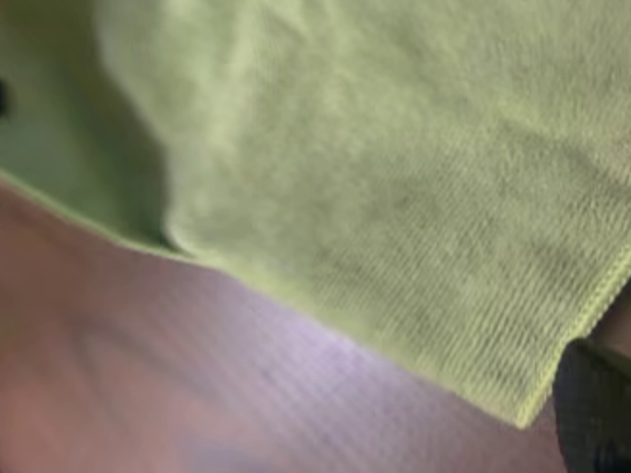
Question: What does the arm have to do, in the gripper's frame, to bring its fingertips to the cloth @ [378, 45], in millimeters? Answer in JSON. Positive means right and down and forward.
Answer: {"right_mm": 44, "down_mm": -18, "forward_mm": 141}

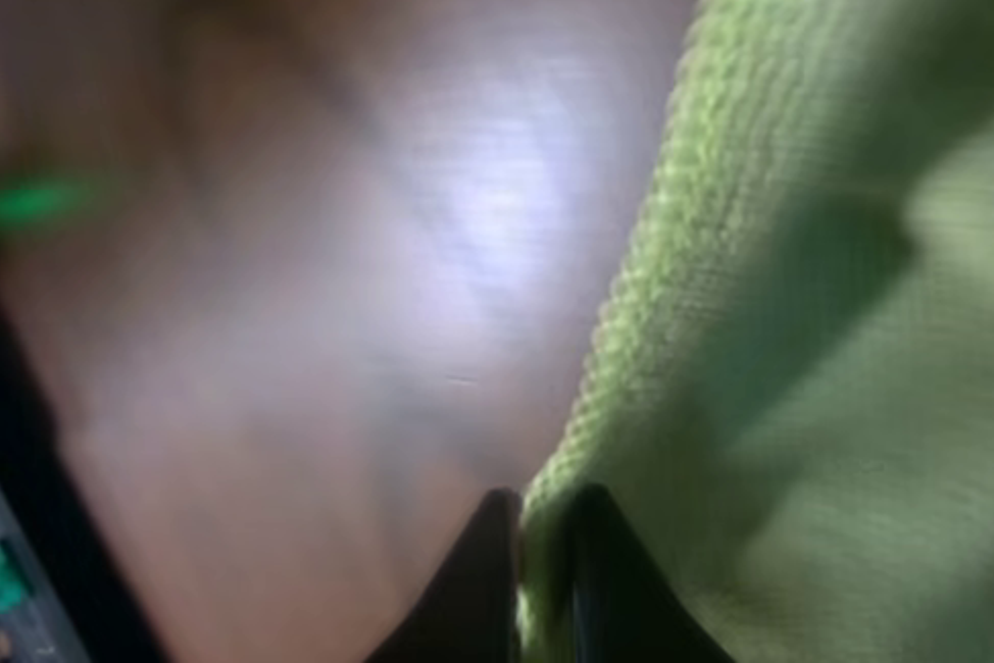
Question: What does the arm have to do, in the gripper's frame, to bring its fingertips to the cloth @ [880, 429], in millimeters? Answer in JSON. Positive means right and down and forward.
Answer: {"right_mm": 55, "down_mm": -7, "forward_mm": 16}

